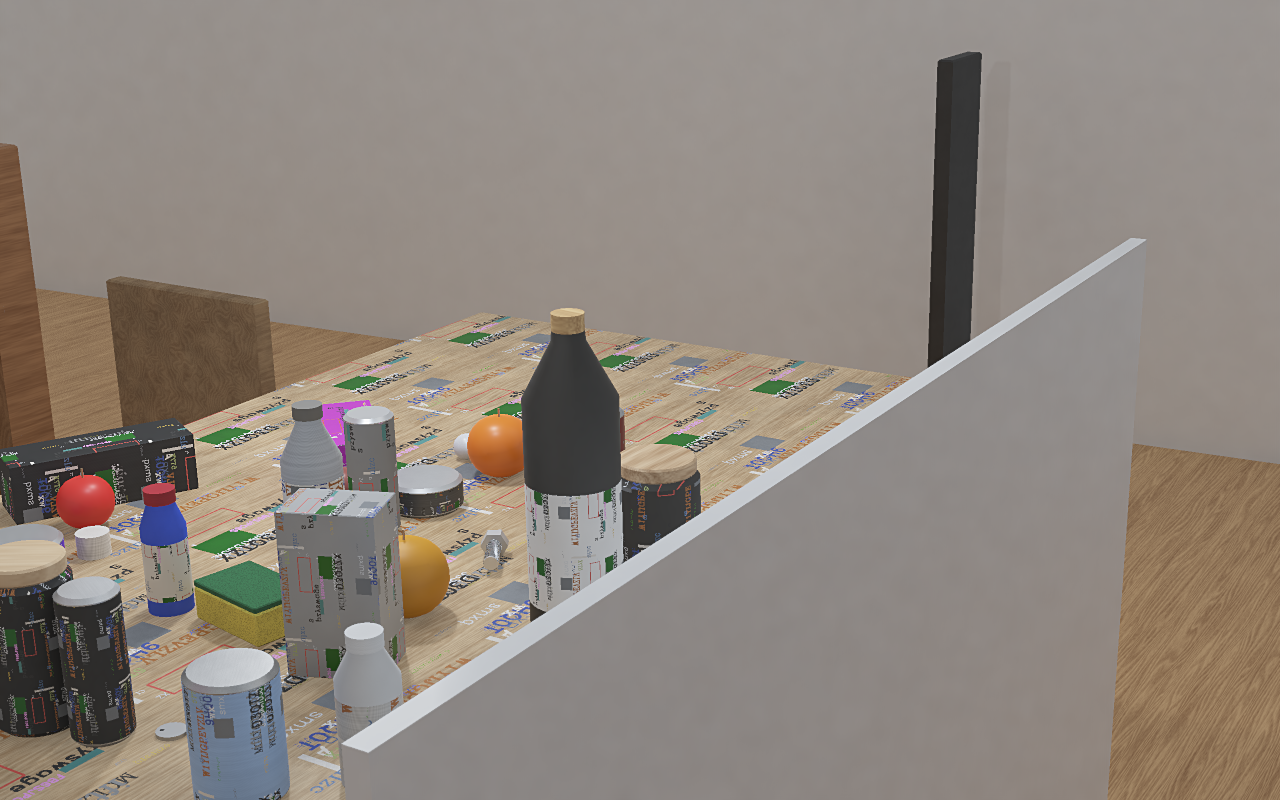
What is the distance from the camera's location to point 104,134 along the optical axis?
5.883 m

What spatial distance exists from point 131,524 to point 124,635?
50.2 cm

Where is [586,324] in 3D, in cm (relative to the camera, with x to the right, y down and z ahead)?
(-15.8, -22.2, 516.2)

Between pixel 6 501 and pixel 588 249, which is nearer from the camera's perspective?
pixel 6 501

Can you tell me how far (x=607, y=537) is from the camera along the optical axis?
1573 millimetres

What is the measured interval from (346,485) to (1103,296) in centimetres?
90.0

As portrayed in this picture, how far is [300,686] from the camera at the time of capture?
154.7 cm

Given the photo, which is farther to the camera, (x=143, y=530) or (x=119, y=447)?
(x=119, y=447)

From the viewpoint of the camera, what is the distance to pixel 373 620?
60.38 inches

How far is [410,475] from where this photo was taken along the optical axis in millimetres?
1954

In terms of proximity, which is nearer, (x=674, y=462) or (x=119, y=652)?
(x=119, y=652)

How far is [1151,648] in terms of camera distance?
10.984 ft

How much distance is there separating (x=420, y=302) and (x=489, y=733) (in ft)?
14.491

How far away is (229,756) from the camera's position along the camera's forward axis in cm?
132.2

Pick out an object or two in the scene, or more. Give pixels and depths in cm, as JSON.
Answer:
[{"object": "bottle", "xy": [570, 467], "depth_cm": 153.9}, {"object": "box", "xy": [337, 574], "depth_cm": 152.6}]

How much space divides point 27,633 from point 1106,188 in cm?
339.2

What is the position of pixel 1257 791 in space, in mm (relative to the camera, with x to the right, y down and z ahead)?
(1003, 636, 2846)

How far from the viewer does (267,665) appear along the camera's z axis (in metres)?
1.342
